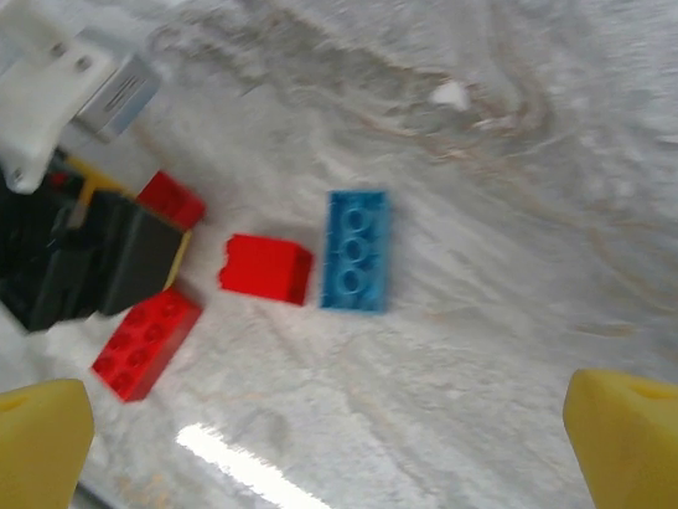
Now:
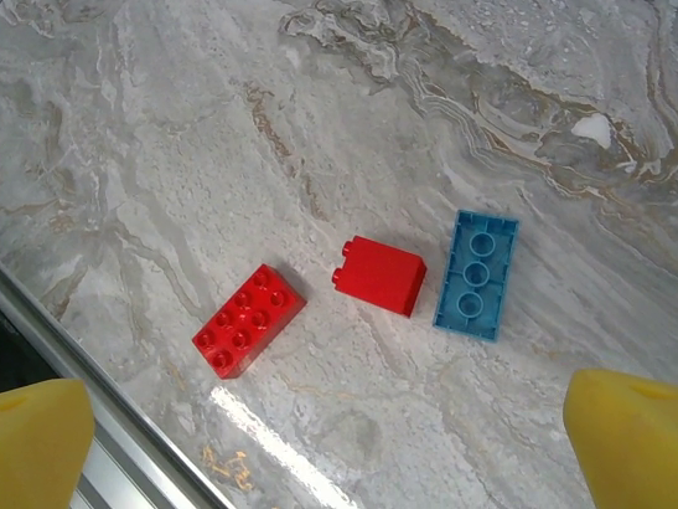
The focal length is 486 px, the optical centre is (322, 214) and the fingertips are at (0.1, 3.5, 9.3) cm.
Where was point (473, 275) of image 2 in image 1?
[353, 252]
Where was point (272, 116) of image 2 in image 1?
[150, 131]
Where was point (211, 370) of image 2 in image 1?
[114, 395]
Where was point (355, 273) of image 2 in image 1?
[239, 271]
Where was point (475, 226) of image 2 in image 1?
[346, 204]
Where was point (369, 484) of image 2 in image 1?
[286, 480]
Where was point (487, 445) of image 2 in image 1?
[392, 417]
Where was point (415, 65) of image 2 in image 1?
[281, 60]
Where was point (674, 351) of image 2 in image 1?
[546, 291]
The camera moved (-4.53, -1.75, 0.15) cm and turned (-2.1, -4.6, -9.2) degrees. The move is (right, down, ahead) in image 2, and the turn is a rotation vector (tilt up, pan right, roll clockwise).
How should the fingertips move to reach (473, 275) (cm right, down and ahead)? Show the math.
In image 1: (353, 252)
Lens distortion: small
Corrected for the turn = (353, 252) rotated by (2.1, 4.6, 9.2) degrees = (387, 242)
Disparity in x = 387 - 473 = -86 px
Pixels from centre = 387 - 322 = 65 px
Depth = (focal length · move right - pixels from centre · move ahead) / disparity = (486 · (-4.53) - 65 · 0.15) / (-86) = (-2201.58 - 9.75) / (-86) = -2211.33 / (-86) = 25.7 cm
Right of the camera = (x - centre x) · depth / focal length = (473 - 322) · 25.7 / 486 = 8.0 cm
Down from the camera = (y - centre y) · depth / focal length = (275 - 214) · 25.7 / 486 = 3.2 cm
Offset = (right, down, depth) - fingertips = (8.0, 3.2, 25.7) - (0.1, 3.5, 9.3) = (7.9, -0.3, 16.4) cm
Between the fingers? no
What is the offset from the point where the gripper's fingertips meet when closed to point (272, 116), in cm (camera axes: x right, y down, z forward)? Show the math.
In image 1: (150, 131)
Lens distortion: small
Corrected for the turn = (150, 131) rotated by (2.1, 4.6, 9.2) degrees = (208, 92)
Disparity in x = 208 - 272 = -64 px
Pixels from centre = 208 - 322 = -114 px
Depth = (focal length · move right - pixels from centre · move ahead) / disparity = (486 · (-4.53) - (-114) · 0.15) / (-64) = (-2201.58 - (-17.1)) / (-64) = -2184.48 / (-64) = 34.1 cm
Right of the camera = (x - centre x) · depth / focal length = (272 - 322) · 34.1 / 486 = -3.5 cm
Down from the camera = (y - centre y) · depth / focal length = (116 - 214) · 34.1 / 486 = -6.9 cm
Offset = (right, down, depth) - fingertips = (-3.5, -6.9, 34.1) - (0.1, 3.5, 9.3) = (-3.6, -10.4, 24.8) cm
Between the fingers? no
